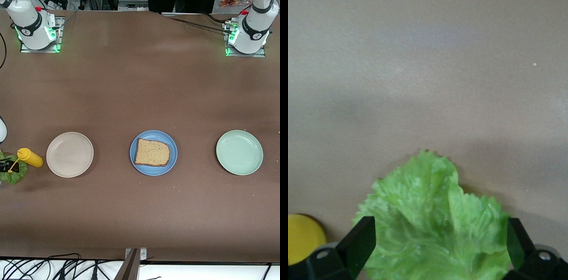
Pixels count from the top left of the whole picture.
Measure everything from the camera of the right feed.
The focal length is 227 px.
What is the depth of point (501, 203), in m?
0.17
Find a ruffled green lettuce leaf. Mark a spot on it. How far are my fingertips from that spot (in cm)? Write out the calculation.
Where the fingertips would meet: at (442, 223), depth ≈ 16.4 cm
Ruffled green lettuce leaf: at (436, 224), depth ≈ 15.0 cm
Ahead = object depth - fingertip depth = 15.0 - 16.4 = -1.4 cm
Right of the fingertips ≈ -0.4 cm
Down from the fingertips ≈ -0.4 cm
Straight-line distance = sqrt(ahead^2 + right^2 + down^2) = sqrt((-1.4)^2 + (-0.4)^2 + (-0.4)^2) = 1.5 cm
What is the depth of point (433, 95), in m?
0.16
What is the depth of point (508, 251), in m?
0.14
